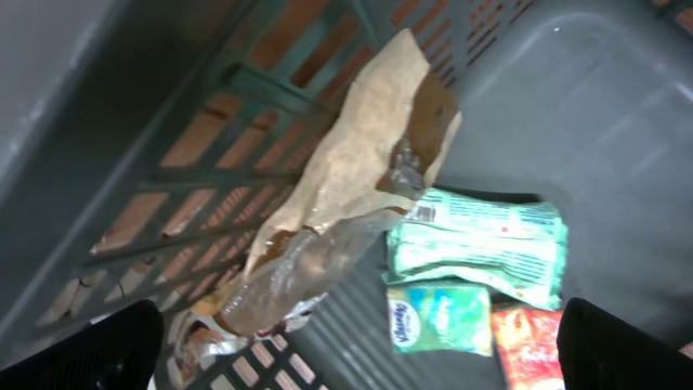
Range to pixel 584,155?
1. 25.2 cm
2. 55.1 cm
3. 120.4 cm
1

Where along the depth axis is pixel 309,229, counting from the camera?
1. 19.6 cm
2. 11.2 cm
1

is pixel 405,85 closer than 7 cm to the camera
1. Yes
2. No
2

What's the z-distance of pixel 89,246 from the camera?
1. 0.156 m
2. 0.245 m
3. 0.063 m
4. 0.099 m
4

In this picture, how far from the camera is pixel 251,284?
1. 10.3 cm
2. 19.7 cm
2

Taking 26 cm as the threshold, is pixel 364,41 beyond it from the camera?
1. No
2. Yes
1

